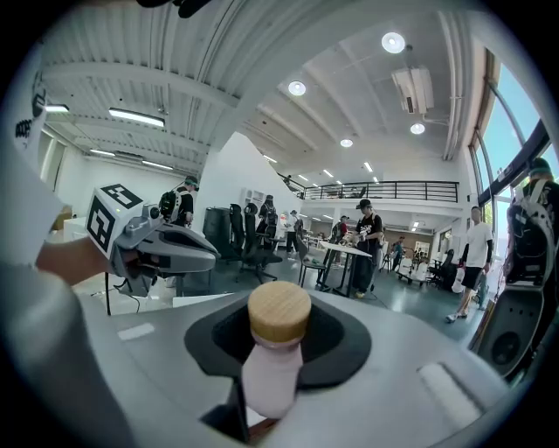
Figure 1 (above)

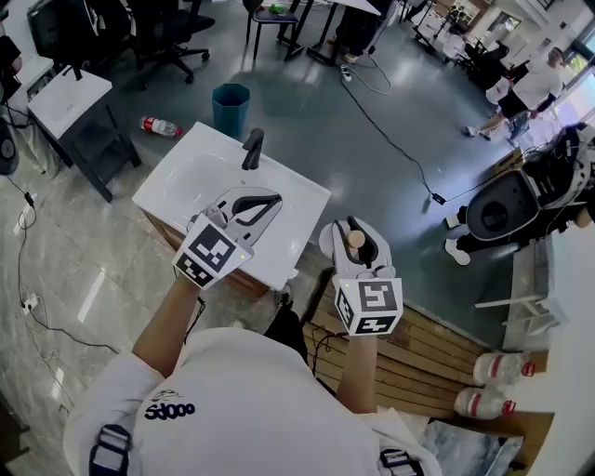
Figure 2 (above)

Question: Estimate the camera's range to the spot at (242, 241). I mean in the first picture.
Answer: ~2.27 m

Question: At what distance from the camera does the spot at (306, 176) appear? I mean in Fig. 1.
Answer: ~9.02 m

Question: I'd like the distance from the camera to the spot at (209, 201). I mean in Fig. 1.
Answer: ~2.85 m

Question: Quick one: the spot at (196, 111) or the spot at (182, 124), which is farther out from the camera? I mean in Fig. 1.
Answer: the spot at (182, 124)

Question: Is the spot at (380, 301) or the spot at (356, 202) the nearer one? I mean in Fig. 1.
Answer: the spot at (380, 301)

